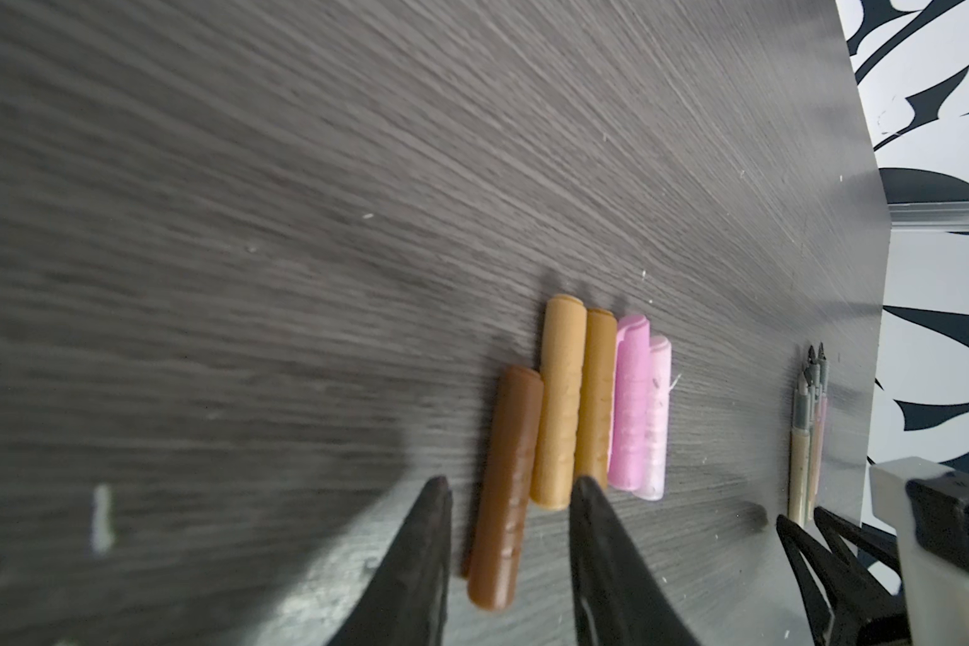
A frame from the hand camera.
Find the depth of the brown cap at (x=510, y=425). 11.2 cm
